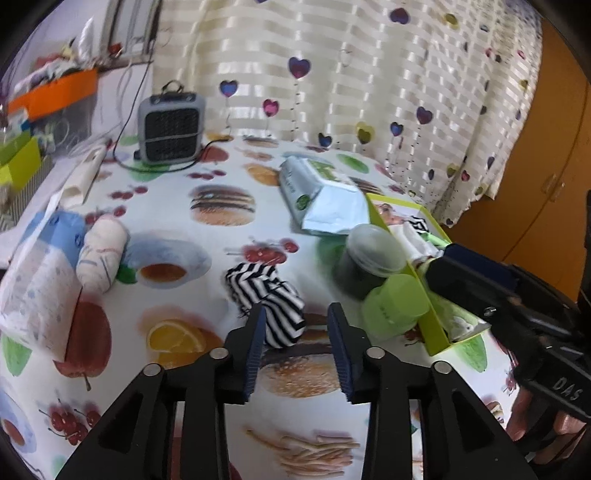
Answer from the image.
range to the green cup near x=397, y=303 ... 0.18 m.
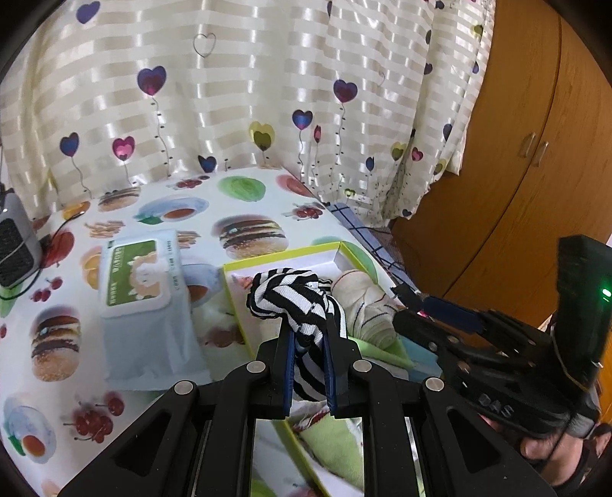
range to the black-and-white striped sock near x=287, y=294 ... 0.11 m.
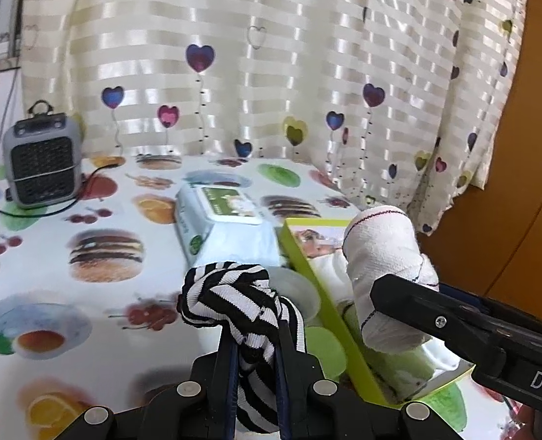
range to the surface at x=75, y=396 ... 0.17 m.
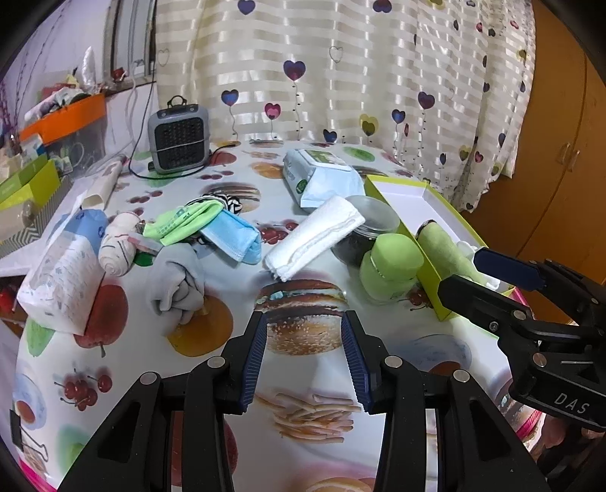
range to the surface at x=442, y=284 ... 0.11 m.
